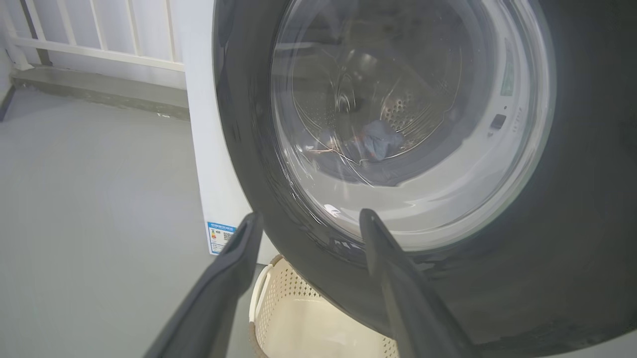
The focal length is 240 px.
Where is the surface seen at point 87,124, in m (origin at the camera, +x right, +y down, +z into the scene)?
(-0.986, -0.212, 0.976)

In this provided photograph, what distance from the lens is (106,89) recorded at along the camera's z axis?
1.047 metres

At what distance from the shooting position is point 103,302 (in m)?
0.457

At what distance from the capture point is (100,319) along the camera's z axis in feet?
1.412

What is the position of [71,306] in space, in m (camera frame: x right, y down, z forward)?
(-0.484, 0.258, 0.438)

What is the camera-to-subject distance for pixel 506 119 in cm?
34.8

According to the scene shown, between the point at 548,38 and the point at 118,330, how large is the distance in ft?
2.583

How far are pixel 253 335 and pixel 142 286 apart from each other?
0.322 m

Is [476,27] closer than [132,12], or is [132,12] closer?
[476,27]

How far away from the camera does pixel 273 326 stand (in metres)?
0.473

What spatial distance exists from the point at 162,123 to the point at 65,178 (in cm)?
45.1

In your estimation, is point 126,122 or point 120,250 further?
point 126,122

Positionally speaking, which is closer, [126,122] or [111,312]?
[111,312]

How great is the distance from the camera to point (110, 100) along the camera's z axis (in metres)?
1.063

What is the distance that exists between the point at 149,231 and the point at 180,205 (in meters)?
0.111

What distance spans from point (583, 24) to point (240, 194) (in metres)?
0.527

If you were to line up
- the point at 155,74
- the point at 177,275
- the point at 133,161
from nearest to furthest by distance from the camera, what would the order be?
the point at 177,275
the point at 133,161
the point at 155,74

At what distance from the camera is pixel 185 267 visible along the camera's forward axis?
54.9 cm

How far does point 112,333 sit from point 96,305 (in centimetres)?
7.6

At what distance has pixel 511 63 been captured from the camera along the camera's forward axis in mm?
318

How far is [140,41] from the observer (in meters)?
0.991

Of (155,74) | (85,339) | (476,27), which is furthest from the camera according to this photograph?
(155,74)

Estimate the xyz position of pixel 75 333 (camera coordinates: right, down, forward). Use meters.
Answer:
(-0.440, 0.288, 0.401)
